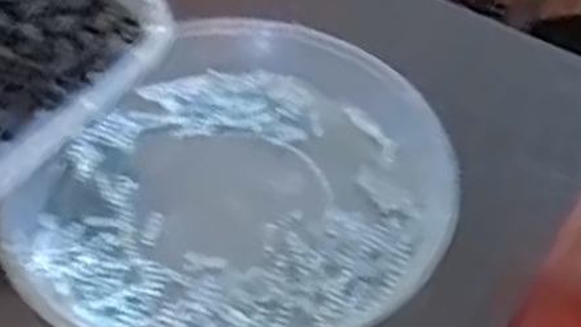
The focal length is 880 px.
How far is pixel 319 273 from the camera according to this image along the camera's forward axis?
1.527 ft

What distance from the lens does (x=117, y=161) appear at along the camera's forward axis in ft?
1.70

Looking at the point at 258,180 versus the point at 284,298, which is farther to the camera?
the point at 258,180

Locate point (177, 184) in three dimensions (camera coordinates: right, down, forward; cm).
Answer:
(-6.4, 1.2, 50.4)

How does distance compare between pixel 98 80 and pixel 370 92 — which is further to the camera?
pixel 370 92

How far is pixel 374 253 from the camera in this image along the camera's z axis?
473 millimetres

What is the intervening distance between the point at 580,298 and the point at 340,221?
110.6 centimetres

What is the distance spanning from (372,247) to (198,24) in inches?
7.17

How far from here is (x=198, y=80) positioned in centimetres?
55.6

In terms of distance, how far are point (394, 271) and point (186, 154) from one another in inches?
5.71

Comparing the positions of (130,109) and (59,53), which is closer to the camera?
(59,53)

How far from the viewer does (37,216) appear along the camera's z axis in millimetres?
485

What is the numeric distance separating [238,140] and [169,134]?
0.135 ft

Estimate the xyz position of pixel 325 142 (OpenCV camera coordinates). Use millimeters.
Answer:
(21, -12, 533)

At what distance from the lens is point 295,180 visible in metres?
0.51

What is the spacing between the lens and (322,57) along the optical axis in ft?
1.79

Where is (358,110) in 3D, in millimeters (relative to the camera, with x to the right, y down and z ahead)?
(42, -32, 541)

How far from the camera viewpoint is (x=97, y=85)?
0.47 m

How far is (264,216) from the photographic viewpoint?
19.36 inches

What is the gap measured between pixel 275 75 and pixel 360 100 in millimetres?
56

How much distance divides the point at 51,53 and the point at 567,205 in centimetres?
118.0
